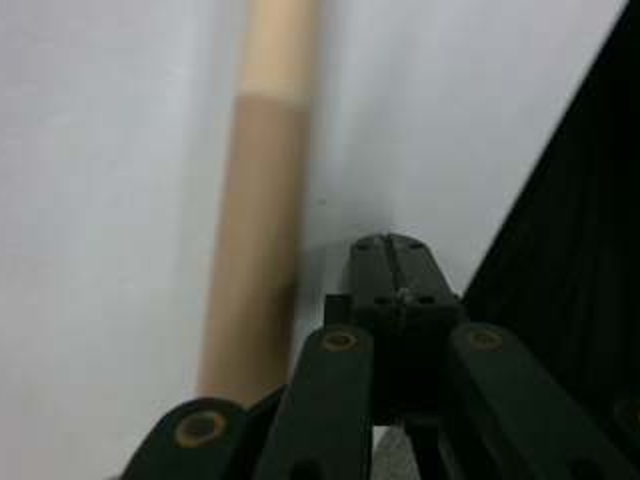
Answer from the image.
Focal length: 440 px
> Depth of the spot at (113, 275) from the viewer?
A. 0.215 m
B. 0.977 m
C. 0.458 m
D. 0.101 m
D. 0.101 m
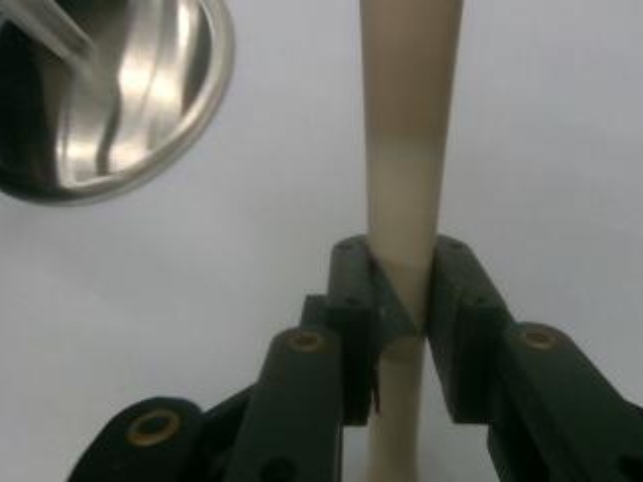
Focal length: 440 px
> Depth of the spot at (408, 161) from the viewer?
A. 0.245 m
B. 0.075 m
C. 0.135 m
B. 0.075 m
